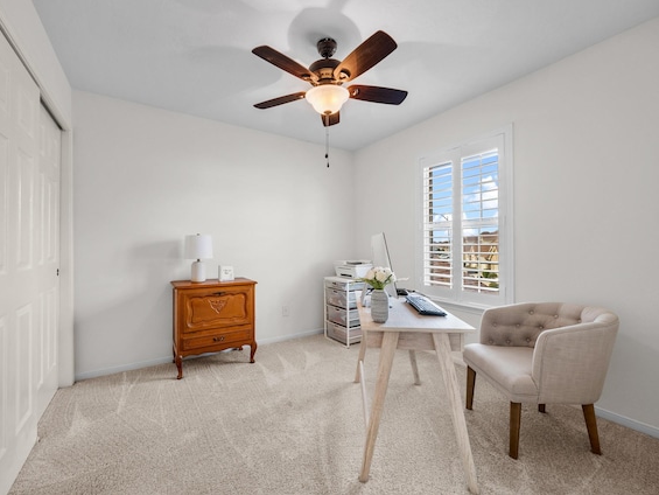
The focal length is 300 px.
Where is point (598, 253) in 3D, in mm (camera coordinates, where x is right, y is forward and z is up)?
(1938, 2286, -45)

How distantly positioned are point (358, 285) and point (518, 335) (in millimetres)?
1820

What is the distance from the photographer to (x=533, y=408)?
236cm

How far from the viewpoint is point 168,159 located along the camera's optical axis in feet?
10.2

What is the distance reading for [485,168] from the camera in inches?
118

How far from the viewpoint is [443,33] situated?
2.09 meters

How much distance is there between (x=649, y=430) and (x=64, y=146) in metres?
4.85

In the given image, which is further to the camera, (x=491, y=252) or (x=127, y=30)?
(x=491, y=252)

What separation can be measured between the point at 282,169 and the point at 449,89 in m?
2.09

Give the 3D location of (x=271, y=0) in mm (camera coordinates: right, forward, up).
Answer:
(-348, 1747, 1452)

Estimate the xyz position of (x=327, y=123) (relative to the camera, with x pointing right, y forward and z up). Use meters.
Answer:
(-0.03, 2.33, 0.97)

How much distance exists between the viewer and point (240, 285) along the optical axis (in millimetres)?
3062

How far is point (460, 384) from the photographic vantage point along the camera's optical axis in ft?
8.93

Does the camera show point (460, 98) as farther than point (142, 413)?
Yes

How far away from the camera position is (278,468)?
164 centimetres

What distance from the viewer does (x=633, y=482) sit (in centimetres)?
163

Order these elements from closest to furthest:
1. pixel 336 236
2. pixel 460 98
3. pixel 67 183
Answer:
pixel 67 183, pixel 460 98, pixel 336 236

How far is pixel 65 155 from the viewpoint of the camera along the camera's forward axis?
2.51m

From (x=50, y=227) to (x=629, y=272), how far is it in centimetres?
423

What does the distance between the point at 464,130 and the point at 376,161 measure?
1307 mm

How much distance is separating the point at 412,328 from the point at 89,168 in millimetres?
3117

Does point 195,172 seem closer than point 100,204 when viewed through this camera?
No

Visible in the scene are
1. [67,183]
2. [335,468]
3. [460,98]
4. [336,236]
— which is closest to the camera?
[335,468]
